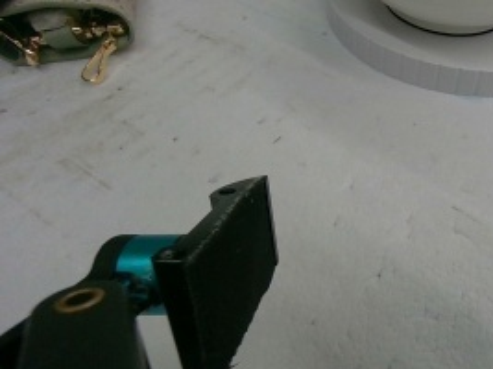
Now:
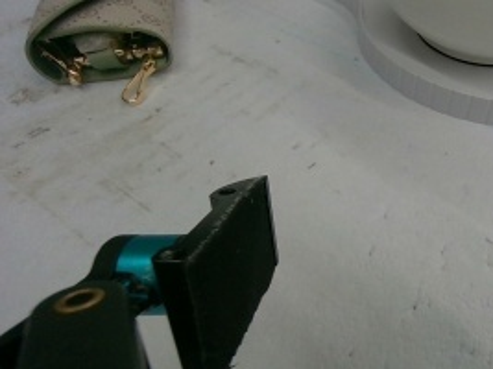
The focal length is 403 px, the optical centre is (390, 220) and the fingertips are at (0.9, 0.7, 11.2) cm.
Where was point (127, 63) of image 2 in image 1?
[86, 42]
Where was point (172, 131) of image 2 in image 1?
[134, 110]
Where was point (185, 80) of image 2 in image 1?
[148, 58]
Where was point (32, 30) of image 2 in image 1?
out of view
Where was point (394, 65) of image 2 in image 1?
[362, 38]
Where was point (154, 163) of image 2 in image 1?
[115, 141]
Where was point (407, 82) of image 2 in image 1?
[375, 54]
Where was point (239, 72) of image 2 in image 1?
[204, 50]
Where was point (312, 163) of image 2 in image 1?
[278, 137]
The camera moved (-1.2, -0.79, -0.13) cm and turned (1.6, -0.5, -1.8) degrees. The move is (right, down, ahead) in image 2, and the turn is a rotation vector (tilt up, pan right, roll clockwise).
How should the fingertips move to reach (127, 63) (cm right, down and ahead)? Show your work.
In image 1: (86, 42)
Lens distortion: small
Without the rotation = (86, 42) rotated by (-1.6, 0.5, 1.8) degrees = (101, 47)
Parallax in x = 101 - 127 = -26 px
Pixels from centre = 101 - 390 = -289 px
Depth = (focal length * move right - pixels from centre * move ahead) / parallax = (403 * (-1.2) - (-289) * (-0.13)) / (-26) = (-483.6 - 37.57) / (-26) = -521.17 / (-26) = 20.0 cm
Right of the camera: about -13.2 cm
Down from the camera: about -7.9 cm
From the fingertips = (right, down, depth) - fingertips = (-13.2, -7.9, 20.0) - (0.9, 0.7, 11.2) = (-14.1, -8.6, 8.8) cm
Would the fingertips close on that exact spot? no
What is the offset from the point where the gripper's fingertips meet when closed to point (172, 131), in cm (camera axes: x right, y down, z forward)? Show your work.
In image 1: (134, 110)
Lens distortion: small
Without the rotation = (134, 110) rotated by (-1.6, 0.5, 1.8) degrees = (144, 115)
Parallax in x = 144 - 172 = -28 px
Pixels from centre = 144 - 390 = -246 px
Depth = (focal length * move right - pixels from centre * move ahead) / parallax = (403 * (-1.2) - (-246) * (-0.13)) / (-28) = (-483.6 - 31.98) / (-28) = -515.58 / (-28) = 18.4 cm
Right of the camera: about -10.1 cm
Down from the camera: about -4.1 cm
From the fingertips = (right, down, depth) - fingertips = (-10.1, -4.1, 18.4) - (0.9, 0.7, 11.2) = (-11.0, -4.8, 7.2) cm
Would the fingertips close on that exact spot? no
